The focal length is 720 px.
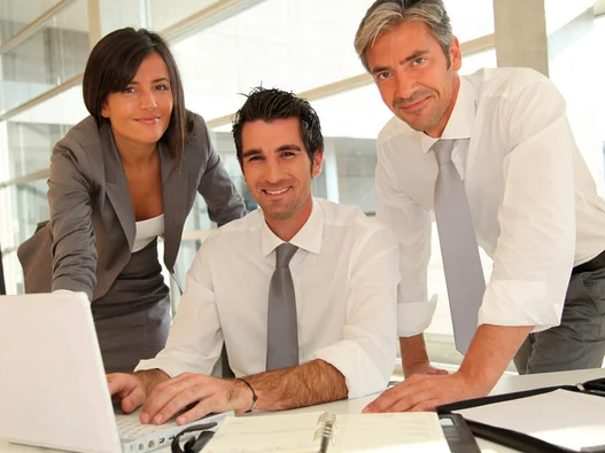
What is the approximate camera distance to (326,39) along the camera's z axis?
180 inches

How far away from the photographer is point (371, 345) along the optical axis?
1.57 m

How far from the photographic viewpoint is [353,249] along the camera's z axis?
1808mm

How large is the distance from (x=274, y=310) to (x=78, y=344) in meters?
0.76

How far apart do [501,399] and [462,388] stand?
0.31ft

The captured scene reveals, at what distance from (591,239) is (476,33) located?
6.75ft

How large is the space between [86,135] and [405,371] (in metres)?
1.16

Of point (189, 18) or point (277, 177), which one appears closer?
point (277, 177)

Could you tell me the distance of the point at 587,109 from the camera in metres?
3.22

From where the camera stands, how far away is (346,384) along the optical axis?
1.44m

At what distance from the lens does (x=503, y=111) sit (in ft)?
5.47

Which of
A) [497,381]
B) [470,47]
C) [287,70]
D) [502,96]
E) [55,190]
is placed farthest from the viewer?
[287,70]

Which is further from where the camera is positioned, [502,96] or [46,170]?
[46,170]

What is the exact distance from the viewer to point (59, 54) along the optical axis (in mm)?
8024

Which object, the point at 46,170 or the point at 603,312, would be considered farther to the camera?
the point at 46,170

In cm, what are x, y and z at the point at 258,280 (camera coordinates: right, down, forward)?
(-11, 14, 187)

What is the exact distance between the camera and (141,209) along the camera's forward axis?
7.73ft

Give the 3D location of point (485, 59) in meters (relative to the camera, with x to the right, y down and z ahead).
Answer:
(0.92, -0.84, 3.61)

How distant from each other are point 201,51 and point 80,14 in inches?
90.3

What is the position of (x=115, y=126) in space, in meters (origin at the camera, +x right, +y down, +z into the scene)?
(-0.56, -0.30, 2.17)

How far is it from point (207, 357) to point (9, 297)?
2.71ft

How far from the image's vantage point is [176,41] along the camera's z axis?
5929 millimetres

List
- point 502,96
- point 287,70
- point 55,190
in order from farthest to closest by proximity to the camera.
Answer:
1. point 287,70
2. point 55,190
3. point 502,96
